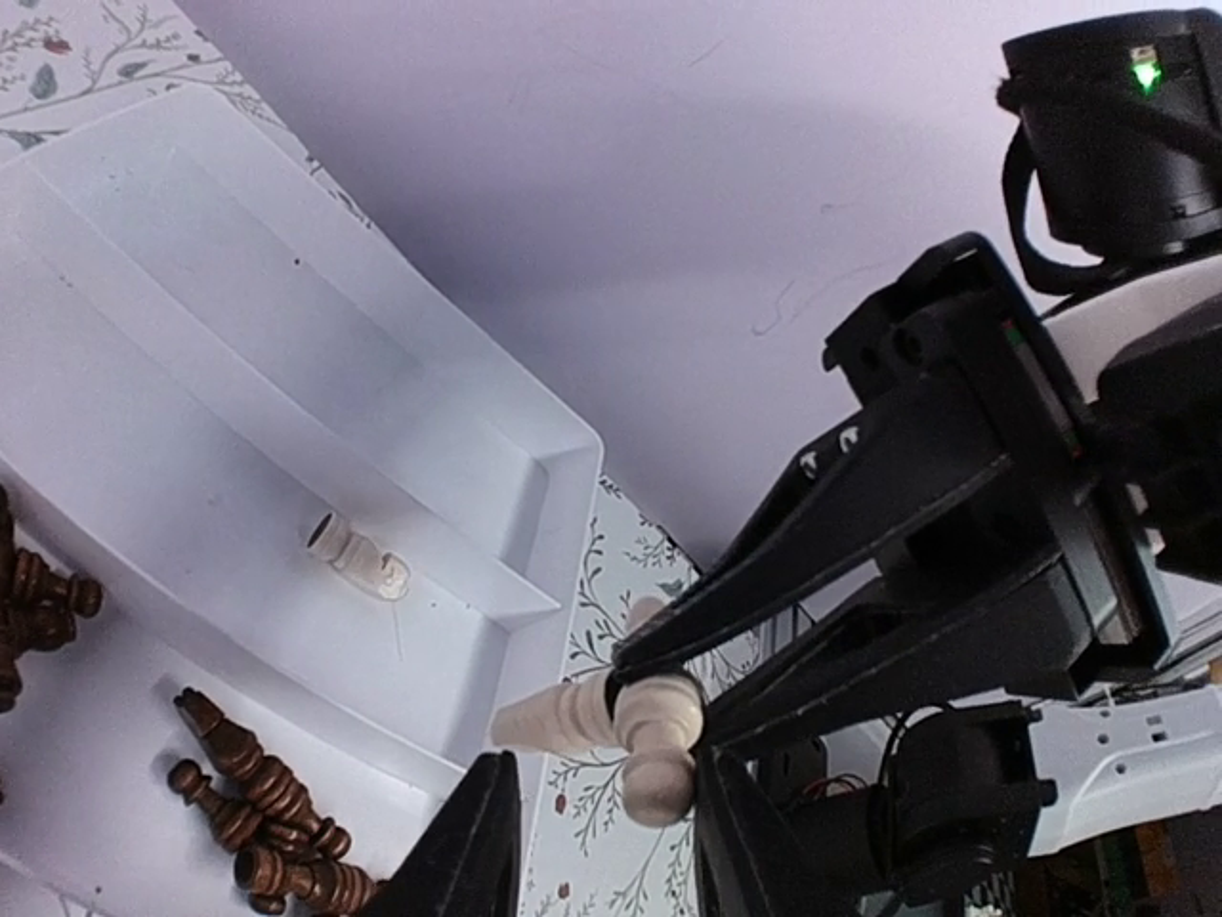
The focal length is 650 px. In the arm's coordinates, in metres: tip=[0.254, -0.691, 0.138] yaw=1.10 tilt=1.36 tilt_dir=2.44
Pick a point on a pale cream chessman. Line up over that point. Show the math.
Pale cream chessman: pixel (655, 725)
Spot straight below the gripper: (607, 778)
Offset right in the image ~ 0.005 m
Offset up in the image ~ 0.009 m
Image right, in the arm's axes = (cos(yaw), sin(yaw)) = (cos(1.10), sin(1.10)) = (0.454, 0.891)
Image up, in the arm's axes = (-sin(yaw), cos(yaw)) = (-0.891, 0.454)
Move = offset right * image right + offset up * image up = 0.005 * (0.454, 0.891) + 0.009 * (-0.891, 0.454) = (-0.006, 0.009) m
Goal = tip + move = (0.254, -0.691) + (-0.006, 0.009) = (0.248, -0.682) m
Distance to move = sqrt((-0.006)**2 + 0.009**2) = 0.011 m
Lined up before moving (within 0.02 m)? 0.011 < 0.02, so yes
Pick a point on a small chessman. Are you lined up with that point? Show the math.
Small chessman: pixel (291, 849)
Spot straight below the gripper: (607, 778)
Offset right in the image ~ -0.007 m
Offset up in the image ~ -0.007 m
Image right, in the arm's axes = (cos(yaw), sin(yaw)) = (cos(1.10), sin(1.10)) = (0.454, 0.891)
Image up, in the arm's axes = (-sin(yaw), cos(yaw)) = (-0.891, 0.454)
Move = offset right * image right + offset up * image up = -0.007 * (0.454, 0.891) + (-0.007) * (-0.891, 0.454) = (0.003, -0.009) m
Goal = tip + move = (0.254, -0.691) + (0.003, -0.009) = (0.257, -0.700) m
Distance to move = sqrt(0.003**2 + (-0.009)**2) = 0.009 m
Lined up (within 0.02 m)? 0.009 < 0.02, so yes
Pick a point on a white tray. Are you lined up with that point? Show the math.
White tray: pixel (231, 363)
Spot straight below the gripper: (607, 778)
Offset right in the image ~ -0.080 m
Offset up in the image ~ 0.123 m
Image right, in the arm's axes = (cos(yaw), sin(yaw)) = (cos(1.10), sin(1.10)) = (0.454, 0.891)
Image up, in the arm's axes = (-sin(yaw), cos(yaw)) = (-0.891, 0.454)
Move = offset right * image right + offset up * image up = -0.080 * (0.454, 0.891) + 0.123 * (-0.891, 0.454) = (-0.146, -0.015) m
Goal = tip + move = (0.254, -0.691) + (-0.146, -0.015) = (0.108, -0.706) m
Distance to move = sqrt((-0.146)**2 + (-0.015)**2) = 0.147 m
Lined up (within 0.02 m)? 0.147 >= 0.02, so no
